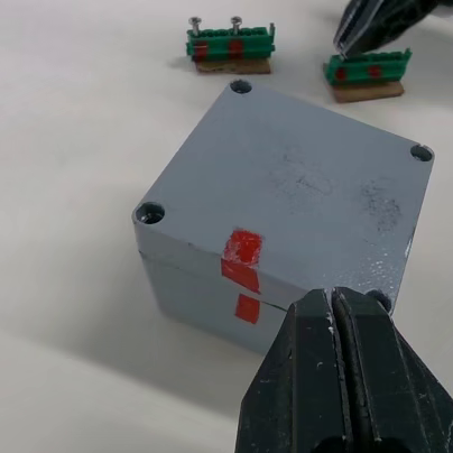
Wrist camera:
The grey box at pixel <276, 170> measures 0.07 m across.
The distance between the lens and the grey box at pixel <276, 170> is 0.13 m.
